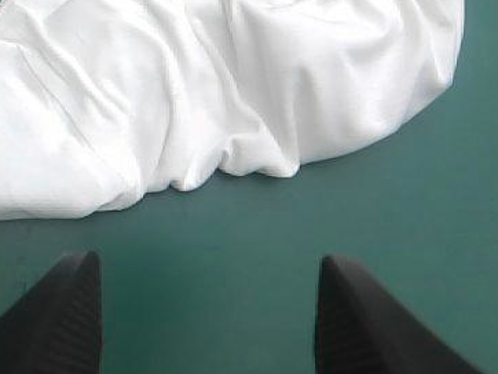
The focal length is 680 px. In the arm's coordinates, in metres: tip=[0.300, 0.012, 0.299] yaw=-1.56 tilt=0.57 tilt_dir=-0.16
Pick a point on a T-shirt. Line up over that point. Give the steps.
T-shirt: pixel (218, 35)
Spot straight below the gripper: (153, 277)
Offset right in the image: about 0.027 m
Offset up in the image: about 0.120 m
Image right, in the arm's axes = (cos(yaw), sin(yaw)) = (cos(-1.56), sin(-1.56)) = (0.011, -1.000)
Image up, in the arm's axes = (-sin(yaw), cos(yaw)) = (1.000, 0.011)
Move = offset right * image right + offset up * image up = 0.027 * (0.011, -1.000) + 0.120 * (1.000, 0.011) = (0.120, -0.026) m
Goal = tip + move = (0.300, 0.012) + (0.120, -0.026) = (0.420, -0.014) m
Length of the move = sqrt(0.120^2 + (-0.026)^2) = 0.123 m
Lined up already (within 0.02 m)? 0.123 >= 0.02, so no
